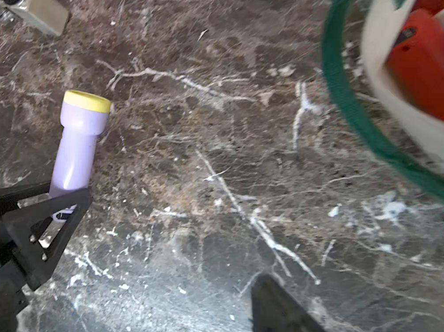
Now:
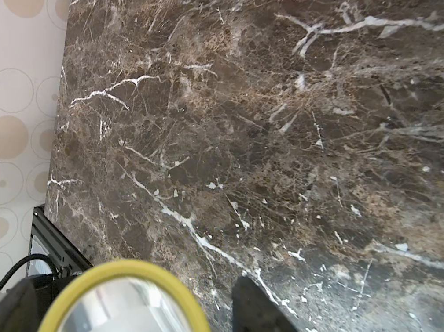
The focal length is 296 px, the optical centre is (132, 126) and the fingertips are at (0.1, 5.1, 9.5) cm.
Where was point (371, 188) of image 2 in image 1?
[152, 175]
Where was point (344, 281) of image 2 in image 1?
[140, 242]
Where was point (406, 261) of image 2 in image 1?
[169, 218]
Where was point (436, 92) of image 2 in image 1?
[178, 114]
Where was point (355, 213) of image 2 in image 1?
[144, 193]
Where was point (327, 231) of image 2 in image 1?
[129, 209]
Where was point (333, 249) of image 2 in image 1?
[133, 221]
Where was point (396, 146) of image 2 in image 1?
[162, 147]
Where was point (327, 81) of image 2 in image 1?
[127, 107]
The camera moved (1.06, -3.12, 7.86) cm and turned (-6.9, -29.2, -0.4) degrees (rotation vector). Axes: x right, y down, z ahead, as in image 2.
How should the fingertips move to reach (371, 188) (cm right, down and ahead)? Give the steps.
In image 1: (152, 175)
Lens distortion: small
With the camera's turn undone = (152, 175) rotated by (6.9, 29.2, 0.4) degrees = (323, 145)
Parallax in x = 323 - 371 = -48 px
Pixels from centre = 323 - 132 = 191 px
Depth = (focal length * move right - pixels from centre * move ahead) / parallax = (296 * 1.06 - 191 * 7.86) / (-48) = (313.76 - 1501.26) / (-48) = -1187.5 / (-48) = 24.7 cm
Right of the camera ~ 20.0 cm
Down from the camera ~ 4.8 cm
Offset = (right, down, depth) - fingertips = (20.0, 4.8, 24.7) - (0.1, 5.1, 9.5) = (19.9, -0.3, 15.2) cm
Between the fingers? no
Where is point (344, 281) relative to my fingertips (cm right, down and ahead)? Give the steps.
In image 1: (140, 242)
Lens distortion: small
With the camera's turn undone = (140, 242) rotated by (6.9, 29.2, 0.4) degrees = (303, 217)
Parallax in y = 217 - 281 = -64 px
Pixels from centre = 217 - 126 = 91 px
Depth = (focal length * move down - pixels from centre * move ahead) / parallax = (296 * (-3.12) - 91 * 7.86) / (-64) = (-923.52 - 715.26) / (-64) = -1638.78 / (-64) = 25.6 cm
Right of the camera ~ 18.4 cm
Down from the camera ~ 12.6 cm
Offset = (right, down, depth) - fingertips = (18.4, 12.6, 25.6) - (0.1, 5.1, 9.5) = (18.3, 7.5, 16.1) cm
Between the fingers? no
